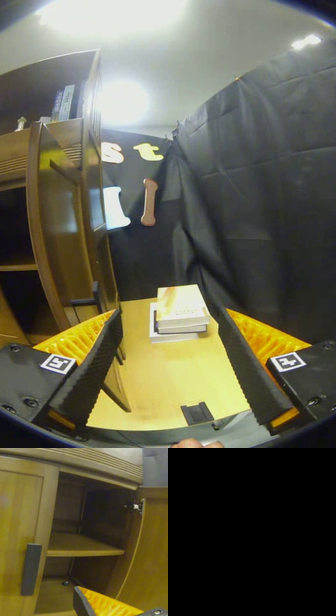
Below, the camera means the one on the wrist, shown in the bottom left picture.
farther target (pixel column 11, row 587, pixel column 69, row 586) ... Pixel column 69, row 586.
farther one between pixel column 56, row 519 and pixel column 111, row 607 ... Pixel column 56, row 519.
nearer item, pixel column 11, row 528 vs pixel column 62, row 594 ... Pixel column 11, row 528.
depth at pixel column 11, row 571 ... 28cm.
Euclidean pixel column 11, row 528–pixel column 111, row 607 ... 22cm.
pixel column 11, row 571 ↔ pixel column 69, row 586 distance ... 37cm.
